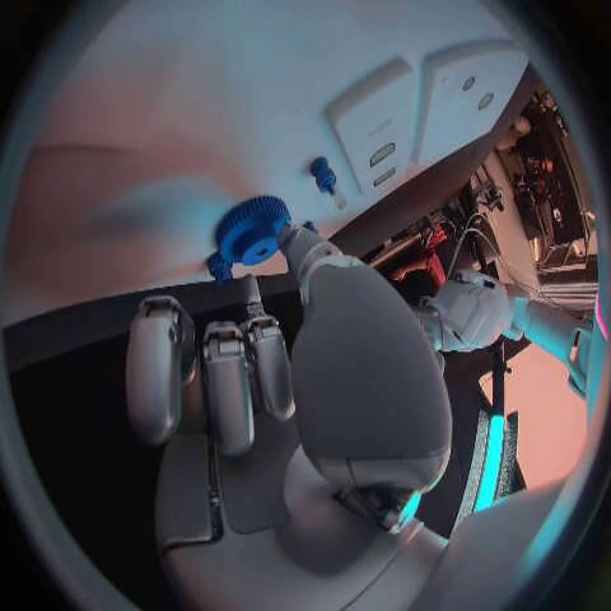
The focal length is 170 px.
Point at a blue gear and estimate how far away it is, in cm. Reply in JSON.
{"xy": [248, 232], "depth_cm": 11.8}
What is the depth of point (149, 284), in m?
0.11
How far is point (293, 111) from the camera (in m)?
0.06
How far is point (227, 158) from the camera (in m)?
0.07
